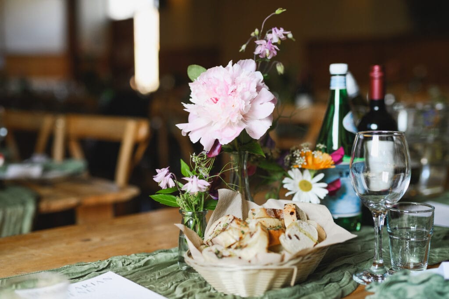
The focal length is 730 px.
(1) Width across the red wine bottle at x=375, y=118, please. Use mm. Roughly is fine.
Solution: Something like 65 millimetres.
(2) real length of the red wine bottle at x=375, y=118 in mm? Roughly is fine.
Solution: close to 303 millimetres
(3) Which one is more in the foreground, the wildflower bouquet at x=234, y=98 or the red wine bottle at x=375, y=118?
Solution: Looks like the wildflower bouquet.
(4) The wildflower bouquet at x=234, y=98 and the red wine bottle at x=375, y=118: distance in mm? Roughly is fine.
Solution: Approximately 432 millimetres.
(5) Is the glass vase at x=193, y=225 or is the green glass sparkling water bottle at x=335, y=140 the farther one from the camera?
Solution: The green glass sparkling water bottle, I'd say.
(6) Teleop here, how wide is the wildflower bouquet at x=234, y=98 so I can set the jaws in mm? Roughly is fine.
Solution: 147 millimetres
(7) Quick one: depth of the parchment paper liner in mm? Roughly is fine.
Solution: It's 972 millimetres away.
